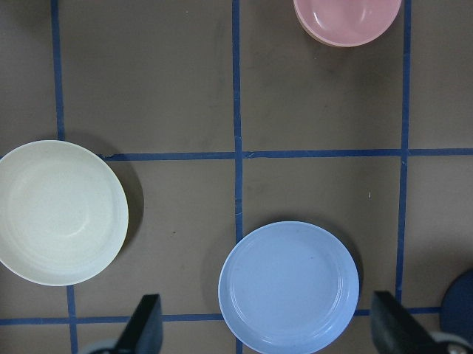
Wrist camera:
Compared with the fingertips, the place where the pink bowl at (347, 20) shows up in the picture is higher.
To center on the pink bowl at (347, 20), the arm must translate right.
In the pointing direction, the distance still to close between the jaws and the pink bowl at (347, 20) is 0.335 meters.
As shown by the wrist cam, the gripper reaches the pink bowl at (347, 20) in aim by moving up.
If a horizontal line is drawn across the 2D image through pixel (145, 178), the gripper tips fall below it.
